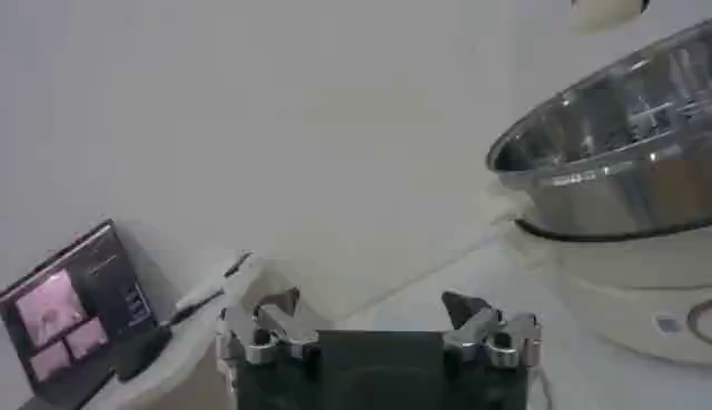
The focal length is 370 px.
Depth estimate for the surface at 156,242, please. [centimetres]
48.1 centimetres
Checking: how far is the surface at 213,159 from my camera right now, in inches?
18.3 inches
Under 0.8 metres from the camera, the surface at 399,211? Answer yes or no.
yes
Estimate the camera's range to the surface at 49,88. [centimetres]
44.0 centimetres
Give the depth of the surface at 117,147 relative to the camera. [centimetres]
45.7 centimetres
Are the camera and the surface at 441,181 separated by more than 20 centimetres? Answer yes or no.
yes
